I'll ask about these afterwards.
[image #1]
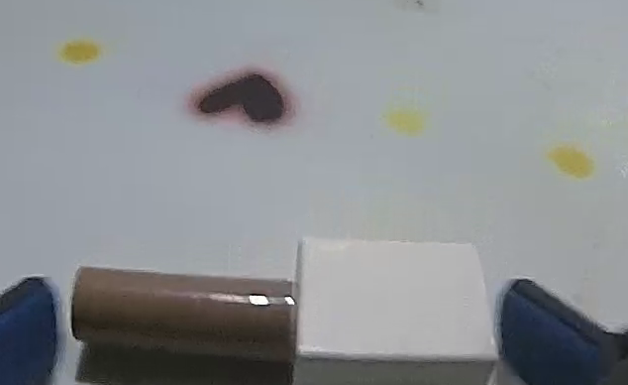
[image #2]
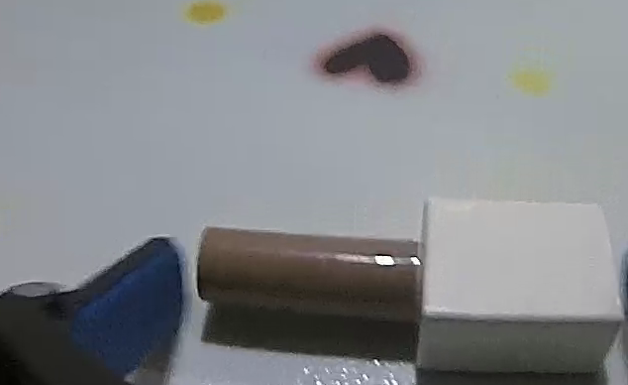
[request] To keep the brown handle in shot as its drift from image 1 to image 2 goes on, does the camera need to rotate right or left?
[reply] Right
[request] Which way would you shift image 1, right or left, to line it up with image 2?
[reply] Right
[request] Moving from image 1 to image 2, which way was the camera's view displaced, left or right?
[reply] Left
